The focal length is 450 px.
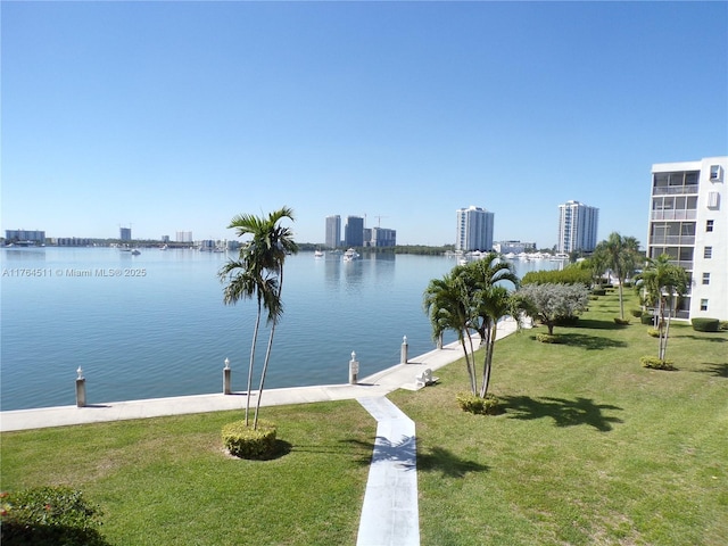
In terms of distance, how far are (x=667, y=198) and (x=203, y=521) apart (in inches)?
1653

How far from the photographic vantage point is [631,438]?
506 inches

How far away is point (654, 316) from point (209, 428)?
34.1m

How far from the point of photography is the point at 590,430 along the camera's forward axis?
13.6 meters

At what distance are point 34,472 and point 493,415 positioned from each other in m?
12.9

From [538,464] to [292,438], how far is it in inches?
257

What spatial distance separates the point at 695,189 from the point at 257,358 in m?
35.9

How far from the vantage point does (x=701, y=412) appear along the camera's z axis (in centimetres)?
1527

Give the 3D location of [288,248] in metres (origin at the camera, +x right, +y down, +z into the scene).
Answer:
(-1.98, -0.64, 11.70)

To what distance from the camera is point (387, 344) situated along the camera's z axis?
34.7m

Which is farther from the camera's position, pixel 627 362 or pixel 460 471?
pixel 627 362

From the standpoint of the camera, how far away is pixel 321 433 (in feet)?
43.0

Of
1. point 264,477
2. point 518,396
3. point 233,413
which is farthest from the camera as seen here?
point 518,396

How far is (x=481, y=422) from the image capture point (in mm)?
14445

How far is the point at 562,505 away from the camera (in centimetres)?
907

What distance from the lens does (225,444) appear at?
37.6 ft

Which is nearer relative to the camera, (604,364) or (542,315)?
(604,364)

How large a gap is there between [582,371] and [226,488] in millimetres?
18163

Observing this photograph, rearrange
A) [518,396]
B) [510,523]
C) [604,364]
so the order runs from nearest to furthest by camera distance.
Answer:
[510,523] < [518,396] < [604,364]

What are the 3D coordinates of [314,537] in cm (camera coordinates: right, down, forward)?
(-87, 464, 784)

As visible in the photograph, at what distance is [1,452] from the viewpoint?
36.9 feet

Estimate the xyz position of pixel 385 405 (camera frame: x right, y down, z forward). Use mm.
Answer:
(760, 4788, 16125)

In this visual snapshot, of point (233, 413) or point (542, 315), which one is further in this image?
point (542, 315)
